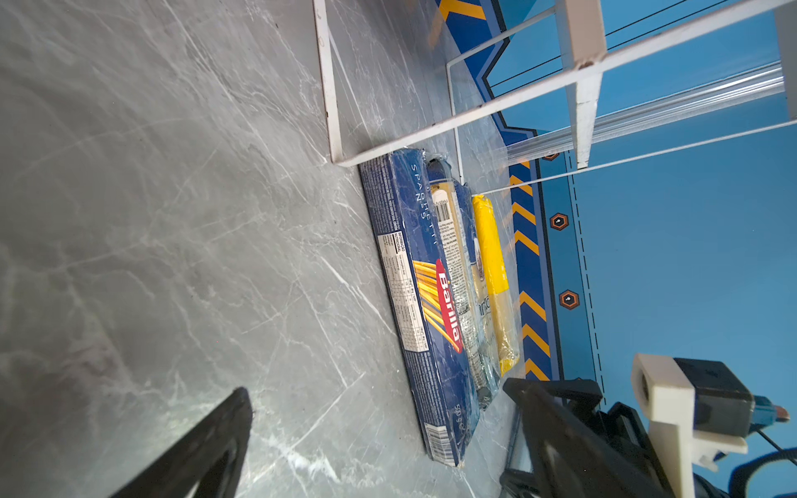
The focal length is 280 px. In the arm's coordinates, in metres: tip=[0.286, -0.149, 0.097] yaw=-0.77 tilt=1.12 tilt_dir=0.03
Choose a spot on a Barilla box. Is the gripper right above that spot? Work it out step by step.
Barilla box: pixel (424, 310)
Spot straight below the gripper: (246, 377)
Offset right in the picture ≈ 0.129 m
Offset up in the picture ≈ 0.032 m
Picture right, in the arm's axes = (cos(yaw), sin(yaw)) = (cos(-0.77), sin(-0.77)) = (0.718, -0.696)
Picture up, in the arm's axes = (-sin(yaw), cos(yaw)) = (0.696, 0.718)
Move = offset right · picture right + offset up · picture up = 0.129 · (0.718, -0.696) + 0.032 · (0.696, 0.718) = (0.115, -0.067) m
Target = tip + move = (0.286, -0.149) + (0.115, -0.067) = (0.401, -0.216) m
Length of the move = √(0.115² + (-0.067)²) = 0.133 m
Lined up (within 0.02 m)? 0.133 ≥ 0.02, so no
